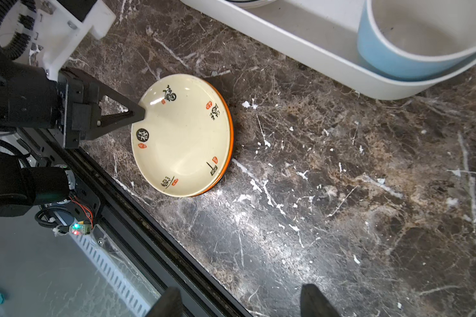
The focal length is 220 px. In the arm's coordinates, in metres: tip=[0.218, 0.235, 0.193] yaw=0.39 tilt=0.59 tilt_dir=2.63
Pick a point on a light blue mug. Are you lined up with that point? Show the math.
Light blue mug: at (427, 25)
Where the gripper would land: (297, 215)
Error right in the picture ≈ 0.120 m
Error up in the picture ≈ 0.177 m
Picture right, in the arm's axes = (cos(yaw), sin(yaw)) = (cos(0.39), sin(0.39)) = (0.925, 0.380)
Picture up, in the arm's axes = (-sin(yaw), cos(yaw)) = (-0.380, 0.925)
Move = error right · picture right + error up · picture up = 0.120 · (0.925, 0.380) + 0.177 · (-0.380, 0.925) = (0.044, 0.209) m
Target = tip + move = (0.218, 0.235) + (0.044, 0.209) = (0.262, 0.444) m
Length of the move = √(0.044² + 0.209²) = 0.214 m
Lined up (within 0.02 m)? 0.214 ≥ 0.02, so no
